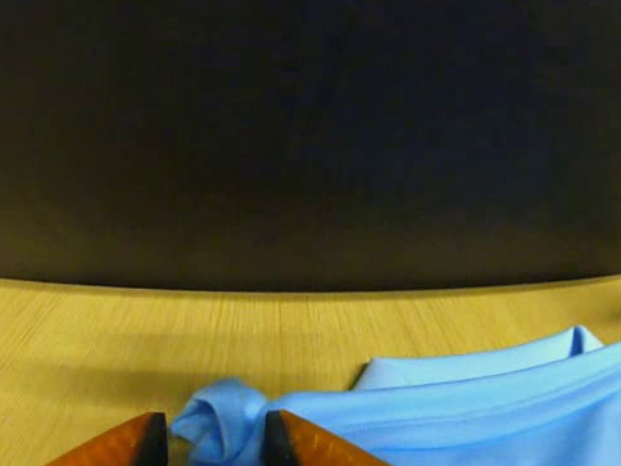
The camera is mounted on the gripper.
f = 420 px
distance camera the surface at column 136, row 311
In inches, please. Leave out the unit.
Answer: 9.1
distance camera the surface at column 187, row 444
In inches, please. Leave out the unit.
Answer: 5.8
distance camera the surface at column 202, row 298
In inches, please. Leave out the unit.
Answer: 9.7
distance camera the surface at column 475, row 419
In inches, please. Leave out the unit.
Answer: 6.4
distance camera the surface at column 157, row 55
In inches, please. Leave out the unit.
Answer: 5.4
